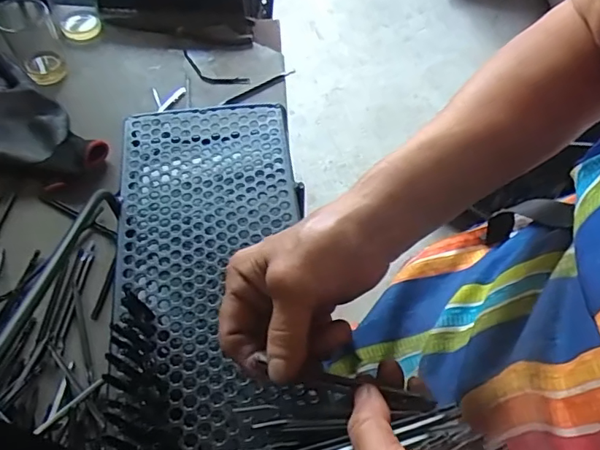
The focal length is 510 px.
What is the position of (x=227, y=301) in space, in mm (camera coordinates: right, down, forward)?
(-43, 45, 302)

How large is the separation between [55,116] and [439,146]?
44.4 cm

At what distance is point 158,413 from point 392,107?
120.8cm

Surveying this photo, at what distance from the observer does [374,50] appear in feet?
5.05

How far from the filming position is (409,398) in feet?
0.95

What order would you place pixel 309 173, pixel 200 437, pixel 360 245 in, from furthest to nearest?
pixel 309 173, pixel 200 437, pixel 360 245

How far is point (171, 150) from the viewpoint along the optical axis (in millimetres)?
452

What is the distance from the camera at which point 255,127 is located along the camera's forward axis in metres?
0.47

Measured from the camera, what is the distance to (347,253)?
0.934 feet

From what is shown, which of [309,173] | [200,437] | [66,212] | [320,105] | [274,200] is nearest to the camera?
[200,437]

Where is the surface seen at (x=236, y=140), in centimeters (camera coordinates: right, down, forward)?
(-5.6, -7.5, 45.7)

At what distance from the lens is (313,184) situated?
121.5 cm

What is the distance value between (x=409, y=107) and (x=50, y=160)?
3.464ft

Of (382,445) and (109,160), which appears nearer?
(382,445)

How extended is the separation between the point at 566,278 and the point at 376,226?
112 mm

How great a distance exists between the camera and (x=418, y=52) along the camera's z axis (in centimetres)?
151.9

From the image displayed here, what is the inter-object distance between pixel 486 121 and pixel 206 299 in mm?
224

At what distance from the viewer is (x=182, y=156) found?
0.45 meters

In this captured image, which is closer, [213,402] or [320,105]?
[213,402]

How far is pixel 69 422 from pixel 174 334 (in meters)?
0.12

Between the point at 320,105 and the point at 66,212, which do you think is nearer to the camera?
the point at 66,212

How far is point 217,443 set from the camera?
319 millimetres

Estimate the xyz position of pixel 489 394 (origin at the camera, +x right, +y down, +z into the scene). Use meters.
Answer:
(0.109, 0.097, 0.294)
